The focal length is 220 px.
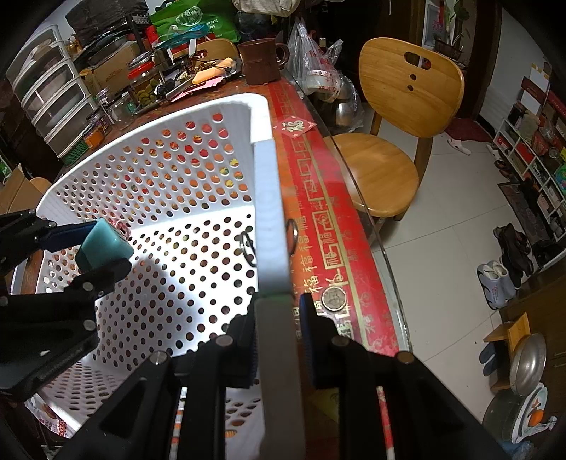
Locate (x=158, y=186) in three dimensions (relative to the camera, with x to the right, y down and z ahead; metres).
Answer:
(-0.147, -0.066, 0.226)

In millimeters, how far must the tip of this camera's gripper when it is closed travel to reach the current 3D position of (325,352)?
54

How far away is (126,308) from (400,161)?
938mm

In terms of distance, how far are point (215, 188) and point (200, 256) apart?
7.7cm

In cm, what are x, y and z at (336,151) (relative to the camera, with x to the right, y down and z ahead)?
(7.9, -12.8, 28.1)

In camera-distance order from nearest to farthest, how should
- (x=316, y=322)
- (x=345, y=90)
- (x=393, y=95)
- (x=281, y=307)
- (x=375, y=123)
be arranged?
(x=281, y=307) < (x=316, y=322) < (x=393, y=95) < (x=345, y=90) < (x=375, y=123)

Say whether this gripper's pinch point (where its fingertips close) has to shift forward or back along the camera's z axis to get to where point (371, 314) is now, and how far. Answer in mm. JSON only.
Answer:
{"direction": "forward", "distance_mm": 44}

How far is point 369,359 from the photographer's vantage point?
0.224ft

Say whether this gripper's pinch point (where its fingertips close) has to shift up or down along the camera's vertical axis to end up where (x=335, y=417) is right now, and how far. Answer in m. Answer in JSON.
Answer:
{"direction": "down", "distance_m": 0.111}

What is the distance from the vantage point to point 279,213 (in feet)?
0.267

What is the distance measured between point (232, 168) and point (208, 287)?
0.408 ft

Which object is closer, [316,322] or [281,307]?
[281,307]

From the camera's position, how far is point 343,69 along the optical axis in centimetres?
79.7

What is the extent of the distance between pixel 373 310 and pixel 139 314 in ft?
0.814

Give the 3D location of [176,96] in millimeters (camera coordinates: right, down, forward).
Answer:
(-303, -424, 476)

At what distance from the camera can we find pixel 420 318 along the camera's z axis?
2.642 feet

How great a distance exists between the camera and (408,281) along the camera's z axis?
89.3 centimetres

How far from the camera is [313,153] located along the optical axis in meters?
0.283

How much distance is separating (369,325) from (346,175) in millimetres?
178

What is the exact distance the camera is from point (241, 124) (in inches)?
6.61

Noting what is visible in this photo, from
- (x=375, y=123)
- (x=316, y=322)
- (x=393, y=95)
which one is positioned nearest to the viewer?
(x=316, y=322)

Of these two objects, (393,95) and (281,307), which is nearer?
(281,307)

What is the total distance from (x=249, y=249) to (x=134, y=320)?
0.541 feet

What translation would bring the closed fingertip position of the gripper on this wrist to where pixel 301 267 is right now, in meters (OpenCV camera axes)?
(0.019, -0.012, 0.074)

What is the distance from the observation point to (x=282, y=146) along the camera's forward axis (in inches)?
11.80

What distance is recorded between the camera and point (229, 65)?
1.601ft

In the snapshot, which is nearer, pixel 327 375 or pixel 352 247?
pixel 327 375
